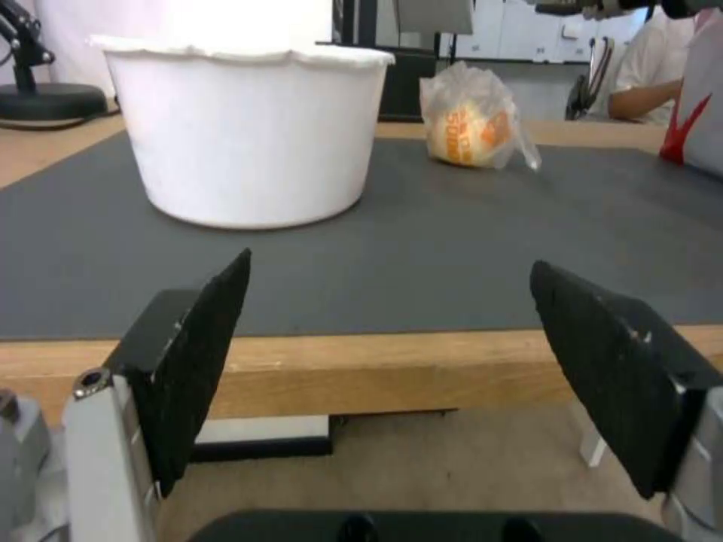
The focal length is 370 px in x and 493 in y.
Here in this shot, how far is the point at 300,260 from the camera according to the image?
0.812ft

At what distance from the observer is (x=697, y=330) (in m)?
0.21

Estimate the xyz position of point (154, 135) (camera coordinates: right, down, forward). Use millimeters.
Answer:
(-143, -69, 248)

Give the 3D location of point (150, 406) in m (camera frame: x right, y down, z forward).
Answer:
(-0.046, 0.022, 0.078)

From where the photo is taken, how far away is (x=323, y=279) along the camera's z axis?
230 mm

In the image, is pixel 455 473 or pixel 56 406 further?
pixel 455 473

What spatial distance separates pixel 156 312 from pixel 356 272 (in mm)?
155

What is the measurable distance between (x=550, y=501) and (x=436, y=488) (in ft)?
1.09

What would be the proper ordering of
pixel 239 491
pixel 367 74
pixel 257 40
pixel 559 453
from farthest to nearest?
1. pixel 559 453
2. pixel 239 491
3. pixel 257 40
4. pixel 367 74

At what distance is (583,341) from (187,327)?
0.342ft

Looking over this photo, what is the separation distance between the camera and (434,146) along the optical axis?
0.44 metres

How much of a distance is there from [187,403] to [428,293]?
0.523 ft

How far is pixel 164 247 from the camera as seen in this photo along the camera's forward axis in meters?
0.25

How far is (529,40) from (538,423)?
2.33 m

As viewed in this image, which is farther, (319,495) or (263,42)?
(319,495)

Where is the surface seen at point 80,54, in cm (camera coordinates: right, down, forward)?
(-54.6, -31.4, 69.7)

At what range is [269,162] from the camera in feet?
0.83

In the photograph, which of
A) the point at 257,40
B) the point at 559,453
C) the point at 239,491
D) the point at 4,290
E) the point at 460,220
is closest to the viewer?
the point at 4,290

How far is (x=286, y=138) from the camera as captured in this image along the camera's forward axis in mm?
250

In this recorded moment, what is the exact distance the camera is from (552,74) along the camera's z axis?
3.01 metres

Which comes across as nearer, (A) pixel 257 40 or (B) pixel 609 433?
(B) pixel 609 433

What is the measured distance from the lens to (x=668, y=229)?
0.34 metres

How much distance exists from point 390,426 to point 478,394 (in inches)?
42.93
